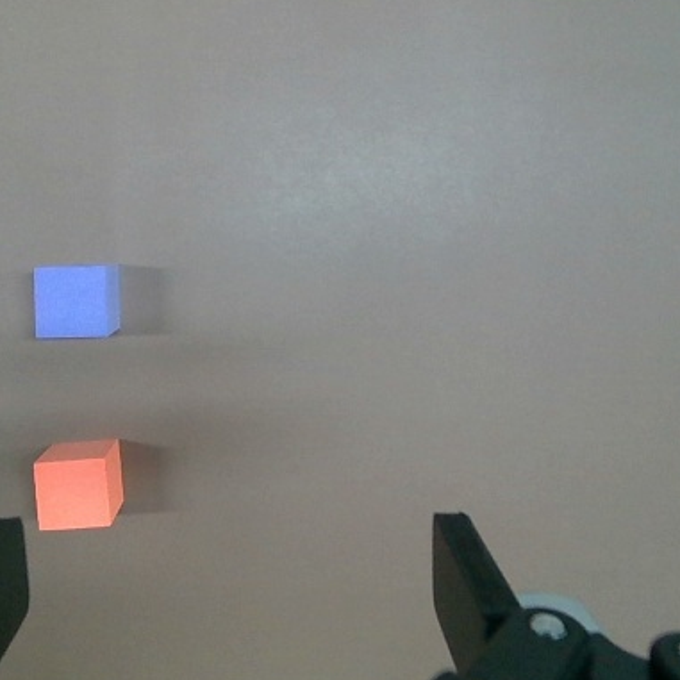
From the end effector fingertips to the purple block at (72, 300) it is 445 millimeters.
